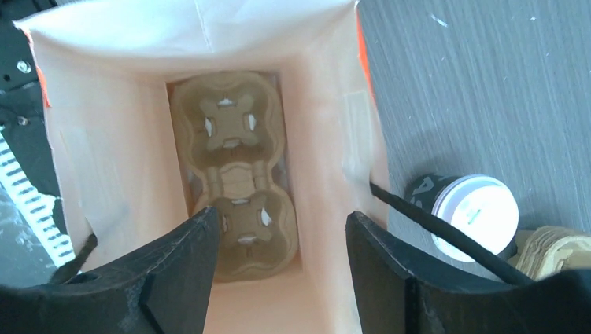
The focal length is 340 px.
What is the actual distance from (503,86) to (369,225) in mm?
405

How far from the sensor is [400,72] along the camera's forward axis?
40.1cm

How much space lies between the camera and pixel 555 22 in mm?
426

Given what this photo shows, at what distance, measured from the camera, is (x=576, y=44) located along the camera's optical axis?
0.436 m

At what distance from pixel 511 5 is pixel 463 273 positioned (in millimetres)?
454

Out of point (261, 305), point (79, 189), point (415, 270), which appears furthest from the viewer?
point (261, 305)

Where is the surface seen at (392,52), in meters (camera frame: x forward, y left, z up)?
(0.395, -0.111, 0.132)

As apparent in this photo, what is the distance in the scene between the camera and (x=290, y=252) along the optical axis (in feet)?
1.192

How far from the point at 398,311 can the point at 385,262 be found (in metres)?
0.014

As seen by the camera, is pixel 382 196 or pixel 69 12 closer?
pixel 69 12

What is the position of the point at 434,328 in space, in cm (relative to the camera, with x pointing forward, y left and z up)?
(6.1, -2.5, -2.9)

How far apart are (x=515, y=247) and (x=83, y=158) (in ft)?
1.730

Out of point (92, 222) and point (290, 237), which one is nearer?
point (92, 222)

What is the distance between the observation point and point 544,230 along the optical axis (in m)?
0.418

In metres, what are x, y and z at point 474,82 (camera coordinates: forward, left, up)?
(0.420, -0.219, 0.104)

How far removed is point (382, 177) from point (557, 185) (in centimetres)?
46.8

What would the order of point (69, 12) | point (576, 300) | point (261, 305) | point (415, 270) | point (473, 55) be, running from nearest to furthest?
point (576, 300)
point (415, 270)
point (69, 12)
point (261, 305)
point (473, 55)

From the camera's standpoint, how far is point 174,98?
337 mm

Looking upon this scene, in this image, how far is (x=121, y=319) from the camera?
61mm

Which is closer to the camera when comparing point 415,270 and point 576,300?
point 576,300

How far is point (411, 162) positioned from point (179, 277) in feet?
1.229

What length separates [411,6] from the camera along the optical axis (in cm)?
39.0

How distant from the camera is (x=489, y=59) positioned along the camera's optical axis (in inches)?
16.46
